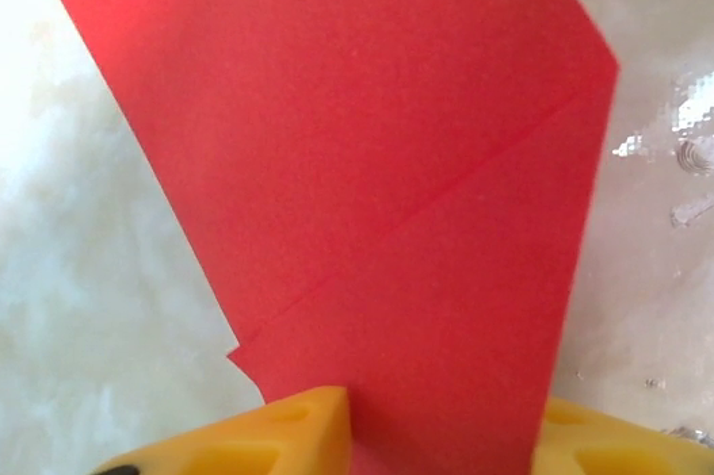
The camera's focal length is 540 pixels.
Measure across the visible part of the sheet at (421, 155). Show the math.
Real span ≈ 9.9 cm
Endpoints: (201, 262), (616, 62)
Span in the image = √((616 − 201)² + (262 − 62)²) = 461 px
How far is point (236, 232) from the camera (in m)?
0.119
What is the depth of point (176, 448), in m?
0.068
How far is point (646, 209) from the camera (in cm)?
9.9
